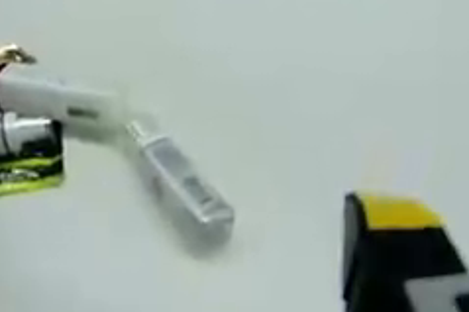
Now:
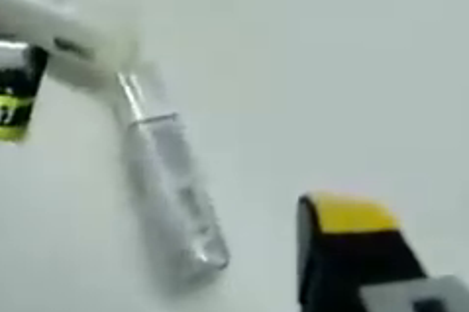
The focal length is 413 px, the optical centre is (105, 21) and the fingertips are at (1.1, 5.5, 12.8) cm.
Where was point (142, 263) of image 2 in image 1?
[171, 242]
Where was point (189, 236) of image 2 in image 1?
[195, 207]
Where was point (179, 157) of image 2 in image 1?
[178, 161]
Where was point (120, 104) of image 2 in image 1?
[130, 145]
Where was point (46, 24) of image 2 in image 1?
[58, 100]
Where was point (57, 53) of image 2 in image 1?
[71, 120]
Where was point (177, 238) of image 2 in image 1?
[187, 213]
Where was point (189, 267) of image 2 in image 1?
[204, 226]
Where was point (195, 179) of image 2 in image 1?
[196, 172]
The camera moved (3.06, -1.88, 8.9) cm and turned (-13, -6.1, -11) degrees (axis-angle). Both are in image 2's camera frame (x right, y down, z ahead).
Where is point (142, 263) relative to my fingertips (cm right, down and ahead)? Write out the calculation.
In image 1: (171, 242)
Lens distortion: noticeable, but triangulation still works here
Without the rotation = (171, 242) rotated by (13, 6.1, 11) degrees = (177, 147)
Shift in y = 147 - 263 = -116 px
Pixels from centre = 147 - 21 = 126 px
Depth = (focal length * move down - pixels from centre * move ahead) / shift = (413 * (-1.88) - 126 * 8.9) / (-116) = (-776.44 - 1121.4) / (-116) = -1897.84 / (-116) = 16.4 cm
Right of the camera: about 1.7 cm
Down from the camera: about 11.0 cm
From the fingertips = (right, down, depth) - fingertips = (1.7, 11.0, 16.4) - (1.1, 5.5, 12.8) = (0.6, 5.5, 3.6) cm
Between the fingers? no
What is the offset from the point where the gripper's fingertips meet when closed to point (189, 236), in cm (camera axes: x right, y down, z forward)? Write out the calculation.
In image 1: (195, 207)
Lens distortion: noticeable, but triangulation still works here
Without the rotation = (195, 207) rotated by (13, 6.1, 11) degrees = (206, 123)
Shift in y = 123 - 236 = -113 px
Pixels from centre = 123 - 21 = 102 px
Depth = (focal length * move down - pixels from centre * move ahead) / shift = (413 * (-1.88) - 102 * 8.9) / (-113) = (-776.44 - 907.8) / (-113) = -1684.24 / (-113) = 14.9 cm
Right of the camera: about 3.4 cm
Down from the camera: about 8.7 cm
From the fingertips = (right, down, depth) - fingertips = (3.4, 8.7, 14.9) - (1.1, 5.5, 12.8) = (2.3, 3.2, 2.1) cm
Between the fingers? no
